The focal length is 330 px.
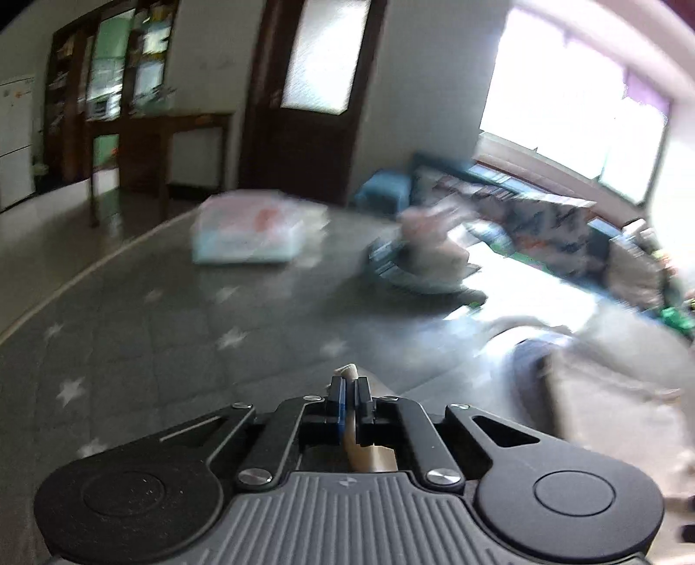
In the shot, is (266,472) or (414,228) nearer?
(266,472)

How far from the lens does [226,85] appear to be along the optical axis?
178.6 cm

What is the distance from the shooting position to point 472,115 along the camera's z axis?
5.578 ft

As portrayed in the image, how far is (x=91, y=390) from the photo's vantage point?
172 mm

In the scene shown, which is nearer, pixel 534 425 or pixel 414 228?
pixel 534 425

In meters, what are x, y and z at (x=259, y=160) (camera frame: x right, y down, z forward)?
(-0.674, -1.109, 2.196)

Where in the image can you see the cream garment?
(348, 372)

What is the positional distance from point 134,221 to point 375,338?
2.212 metres

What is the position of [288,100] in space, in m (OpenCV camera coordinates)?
(-0.467, -1.586, 2.077)

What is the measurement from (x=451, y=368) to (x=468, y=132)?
2008 mm

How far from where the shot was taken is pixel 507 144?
2146mm

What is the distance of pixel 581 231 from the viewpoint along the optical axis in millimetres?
1655

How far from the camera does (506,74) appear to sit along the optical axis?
195.0 centimetres

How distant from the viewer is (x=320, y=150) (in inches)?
82.04

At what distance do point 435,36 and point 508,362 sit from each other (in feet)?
7.006

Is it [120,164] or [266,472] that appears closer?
[266,472]

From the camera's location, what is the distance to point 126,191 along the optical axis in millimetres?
2270

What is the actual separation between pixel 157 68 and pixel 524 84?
3168 millimetres
